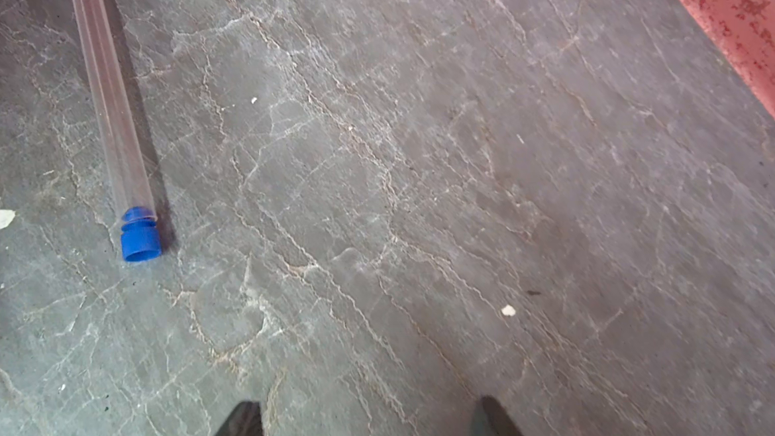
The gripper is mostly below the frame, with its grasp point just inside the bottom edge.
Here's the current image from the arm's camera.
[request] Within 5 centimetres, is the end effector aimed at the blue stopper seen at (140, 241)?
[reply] no
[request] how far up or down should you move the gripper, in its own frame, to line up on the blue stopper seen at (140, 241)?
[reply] down 2.0 centimetres
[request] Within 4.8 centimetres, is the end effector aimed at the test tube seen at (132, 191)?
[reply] no
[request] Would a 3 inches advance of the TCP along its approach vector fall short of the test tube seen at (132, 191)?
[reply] yes
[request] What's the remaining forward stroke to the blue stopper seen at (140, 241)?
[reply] 9.7 centimetres
